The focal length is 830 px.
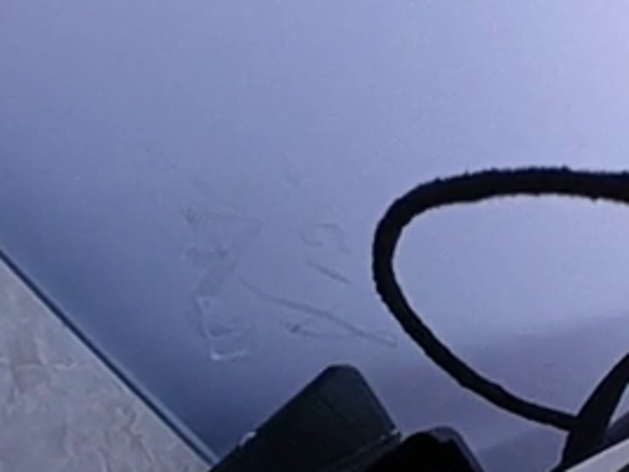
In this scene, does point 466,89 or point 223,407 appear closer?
point 466,89

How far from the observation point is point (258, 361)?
672 mm

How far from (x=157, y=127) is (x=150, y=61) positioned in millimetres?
53

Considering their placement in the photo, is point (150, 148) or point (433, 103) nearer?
point (433, 103)

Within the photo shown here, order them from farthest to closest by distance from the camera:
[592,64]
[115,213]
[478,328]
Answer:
[115,213], [478,328], [592,64]

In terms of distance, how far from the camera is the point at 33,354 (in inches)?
21.85

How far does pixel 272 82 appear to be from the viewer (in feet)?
2.031

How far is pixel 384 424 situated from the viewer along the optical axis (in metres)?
0.166

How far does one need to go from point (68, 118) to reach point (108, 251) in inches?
4.60

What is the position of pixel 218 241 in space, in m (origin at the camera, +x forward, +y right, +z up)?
(0.657, -0.076, -0.004)

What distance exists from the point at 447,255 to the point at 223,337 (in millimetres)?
197

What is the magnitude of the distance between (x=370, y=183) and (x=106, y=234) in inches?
8.86

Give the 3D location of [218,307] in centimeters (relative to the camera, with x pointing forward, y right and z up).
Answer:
(66.9, -7.8, -5.8)

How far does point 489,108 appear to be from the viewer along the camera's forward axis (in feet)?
1.930

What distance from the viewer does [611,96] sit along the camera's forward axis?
567 millimetres

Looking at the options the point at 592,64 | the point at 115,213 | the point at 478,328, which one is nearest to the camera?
the point at 592,64

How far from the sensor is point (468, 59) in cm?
58.4

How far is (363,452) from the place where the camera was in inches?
6.28

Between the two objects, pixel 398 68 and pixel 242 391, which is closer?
pixel 398 68

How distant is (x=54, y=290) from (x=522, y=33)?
440 mm

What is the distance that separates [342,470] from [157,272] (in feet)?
1.755

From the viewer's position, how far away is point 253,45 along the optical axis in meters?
0.615

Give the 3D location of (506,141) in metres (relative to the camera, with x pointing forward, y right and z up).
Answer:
(0.592, 0.139, 0.071)
